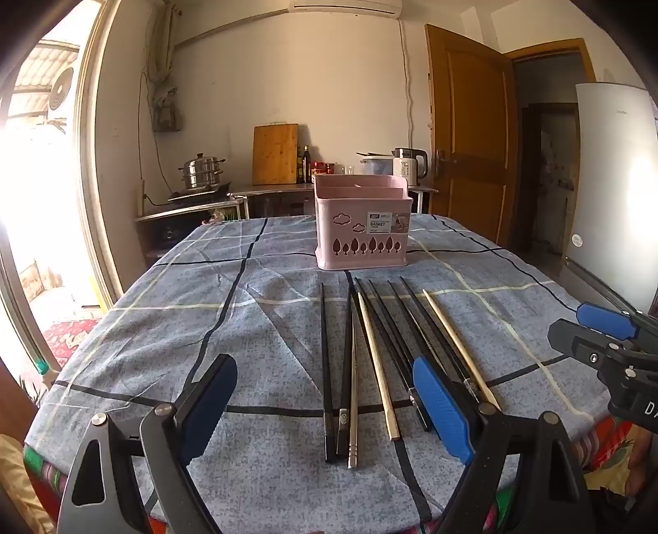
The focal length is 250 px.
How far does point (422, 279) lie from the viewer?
0.350 metres

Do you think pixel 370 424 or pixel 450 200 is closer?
pixel 370 424

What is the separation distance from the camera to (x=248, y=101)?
53.74 inches

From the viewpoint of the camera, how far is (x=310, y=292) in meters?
0.323

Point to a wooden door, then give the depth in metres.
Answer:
(469,132), 1.231 metres

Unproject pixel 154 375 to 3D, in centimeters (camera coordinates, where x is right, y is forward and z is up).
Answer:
(-16.2, 18.8, -8.3)

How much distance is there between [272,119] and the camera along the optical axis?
1453 mm

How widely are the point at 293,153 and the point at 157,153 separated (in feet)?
3.249

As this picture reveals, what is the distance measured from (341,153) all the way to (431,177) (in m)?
0.647

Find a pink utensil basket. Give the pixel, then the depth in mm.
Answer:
[362, 224], 365 mm

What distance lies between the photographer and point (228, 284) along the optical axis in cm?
34.8

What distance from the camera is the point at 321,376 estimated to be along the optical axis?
0.663 ft

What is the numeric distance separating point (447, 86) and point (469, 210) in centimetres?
87.8

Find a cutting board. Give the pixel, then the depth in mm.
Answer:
(275, 154), 1523 mm

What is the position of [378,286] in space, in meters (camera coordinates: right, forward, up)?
(0.071, 0.337, 0.002)

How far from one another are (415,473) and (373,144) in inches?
74.15

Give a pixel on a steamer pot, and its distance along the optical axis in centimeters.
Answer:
(202, 171), 128.4 centimeters

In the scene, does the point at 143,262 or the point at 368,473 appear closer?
the point at 368,473

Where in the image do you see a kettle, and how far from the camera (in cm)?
[407,164], 125.4 cm

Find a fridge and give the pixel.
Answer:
[617,185]

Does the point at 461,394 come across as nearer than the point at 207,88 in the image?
Yes

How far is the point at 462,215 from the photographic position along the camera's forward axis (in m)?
1.516

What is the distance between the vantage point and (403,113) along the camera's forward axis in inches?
58.09
